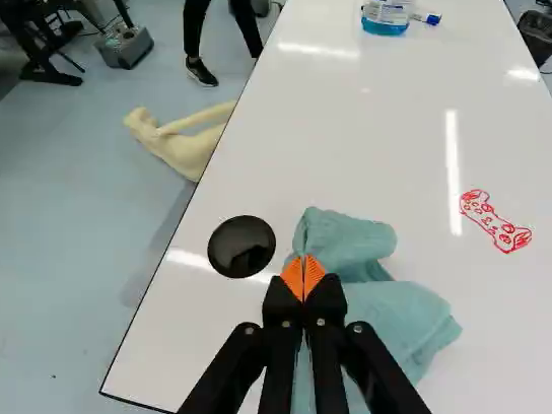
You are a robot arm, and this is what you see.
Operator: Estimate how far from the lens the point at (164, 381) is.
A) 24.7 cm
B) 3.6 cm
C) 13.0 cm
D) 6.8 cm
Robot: A)
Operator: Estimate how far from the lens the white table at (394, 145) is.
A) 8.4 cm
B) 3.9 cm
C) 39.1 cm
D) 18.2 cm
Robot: C)
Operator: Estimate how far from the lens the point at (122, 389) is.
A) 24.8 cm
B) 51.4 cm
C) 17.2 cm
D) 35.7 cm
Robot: A)
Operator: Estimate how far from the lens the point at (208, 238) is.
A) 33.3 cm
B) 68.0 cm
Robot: A)
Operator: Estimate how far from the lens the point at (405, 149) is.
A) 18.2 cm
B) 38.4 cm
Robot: B)
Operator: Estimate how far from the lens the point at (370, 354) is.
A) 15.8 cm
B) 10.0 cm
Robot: B)
